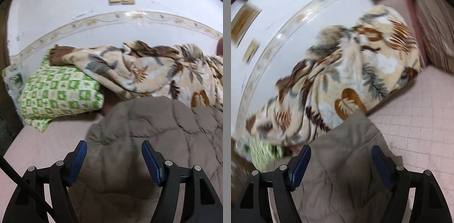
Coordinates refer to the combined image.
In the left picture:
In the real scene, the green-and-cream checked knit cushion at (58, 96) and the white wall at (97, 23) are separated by 54.1 cm, point to point.
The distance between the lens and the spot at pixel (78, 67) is 37.8 cm.
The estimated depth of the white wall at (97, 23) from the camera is 50.8 cm.
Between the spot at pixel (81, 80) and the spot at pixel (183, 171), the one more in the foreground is the spot at pixel (183, 171).
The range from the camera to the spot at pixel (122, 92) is 38.2 cm.
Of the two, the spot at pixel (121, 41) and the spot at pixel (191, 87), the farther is the spot at pixel (121, 41).
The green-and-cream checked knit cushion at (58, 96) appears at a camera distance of 36.7 cm.
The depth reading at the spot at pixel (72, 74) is 37.0 cm.
